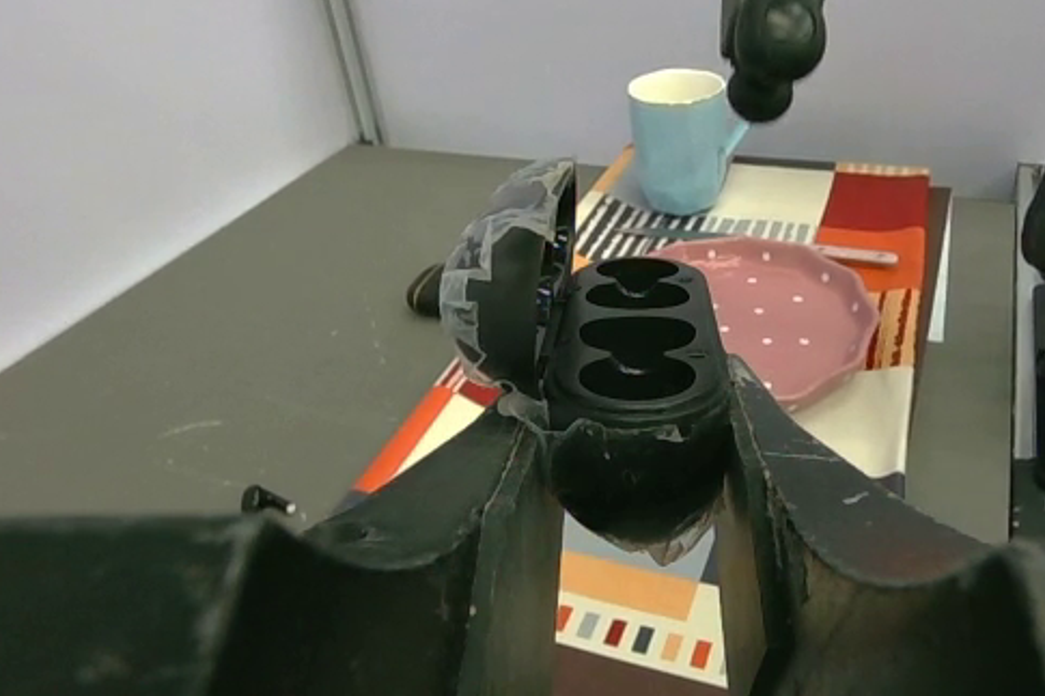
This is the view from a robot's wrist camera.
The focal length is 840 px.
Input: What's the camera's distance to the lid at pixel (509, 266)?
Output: It's 11.8cm away.
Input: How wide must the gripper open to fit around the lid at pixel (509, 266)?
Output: Maybe 1.7cm.
